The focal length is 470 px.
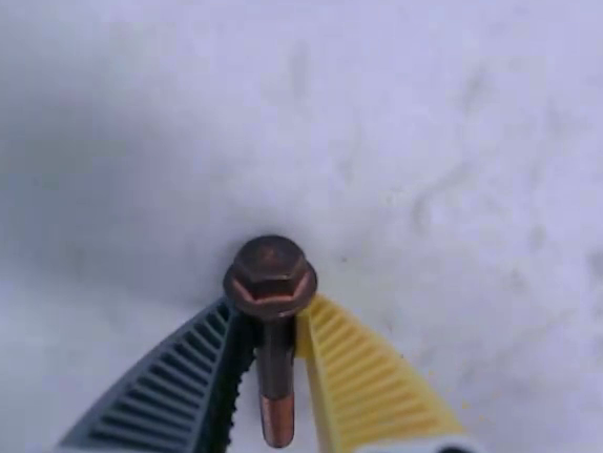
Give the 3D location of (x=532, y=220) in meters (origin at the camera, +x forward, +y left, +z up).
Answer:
(0.107, -0.051, 0.001)

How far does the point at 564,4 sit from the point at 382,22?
0.03 meters

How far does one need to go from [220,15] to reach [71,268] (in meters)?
0.07

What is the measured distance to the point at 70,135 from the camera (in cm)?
9.6

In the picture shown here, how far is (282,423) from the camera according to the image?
0.13m

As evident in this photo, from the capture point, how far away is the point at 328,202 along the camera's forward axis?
0.10m

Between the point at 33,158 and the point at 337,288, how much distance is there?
2.91 inches

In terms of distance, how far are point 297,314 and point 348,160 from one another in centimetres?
3.9

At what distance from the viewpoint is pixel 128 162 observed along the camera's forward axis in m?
0.10

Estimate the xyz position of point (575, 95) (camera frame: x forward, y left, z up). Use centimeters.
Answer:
(9.2, -5.3, 2.5)

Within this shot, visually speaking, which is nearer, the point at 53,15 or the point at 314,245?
the point at 53,15

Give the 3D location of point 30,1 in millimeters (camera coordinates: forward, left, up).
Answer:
(83, 48, 40)

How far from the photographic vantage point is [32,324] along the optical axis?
123 mm

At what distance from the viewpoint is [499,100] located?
3.65 inches

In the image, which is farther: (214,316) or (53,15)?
(214,316)

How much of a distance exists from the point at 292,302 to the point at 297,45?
0.173 ft

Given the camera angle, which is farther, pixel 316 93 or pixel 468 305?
pixel 468 305

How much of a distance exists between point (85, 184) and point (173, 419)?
0.173 ft

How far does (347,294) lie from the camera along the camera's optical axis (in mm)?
119

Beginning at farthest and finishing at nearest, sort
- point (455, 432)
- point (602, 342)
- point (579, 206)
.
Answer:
point (602, 342), point (579, 206), point (455, 432)

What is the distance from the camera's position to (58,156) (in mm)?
98

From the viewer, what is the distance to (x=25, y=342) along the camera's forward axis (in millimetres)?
127

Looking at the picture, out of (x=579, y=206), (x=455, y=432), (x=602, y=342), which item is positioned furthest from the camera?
(x=602, y=342)
